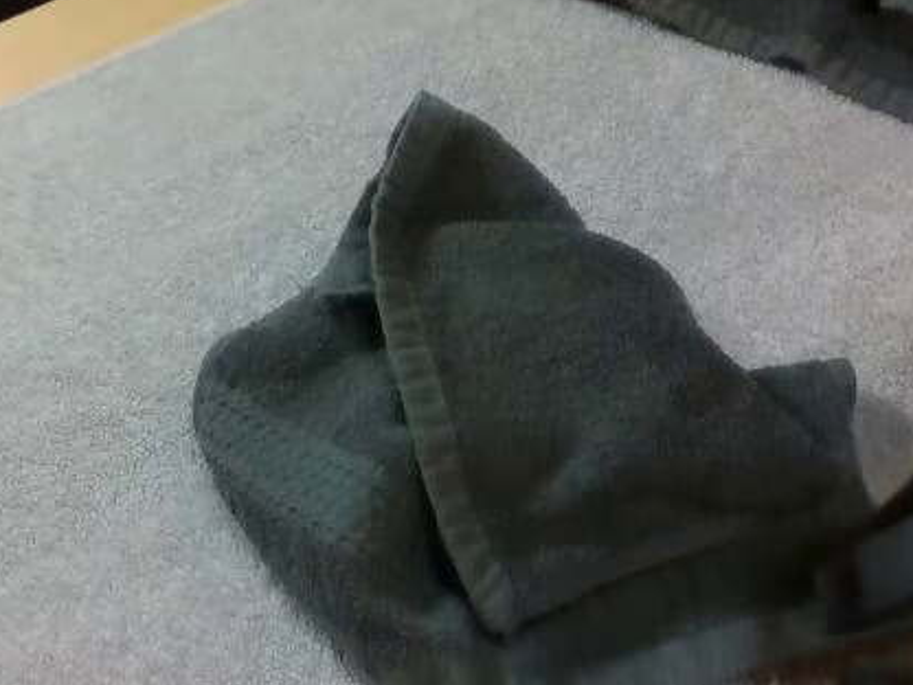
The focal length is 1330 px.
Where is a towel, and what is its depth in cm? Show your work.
Position in the image: (536, 466)
Endpoints: (276, 307), (805, 653)
Size in pixels = √((805 − 276)² + (653 − 307)²) = 632 px
Real size ≈ 19.9 cm
Depth = focal length × real size / size in pixels = 1330 × 19.9 / 632 = 41.9 cm
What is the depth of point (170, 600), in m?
0.443
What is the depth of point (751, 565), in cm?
40.6
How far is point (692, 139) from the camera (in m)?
0.518
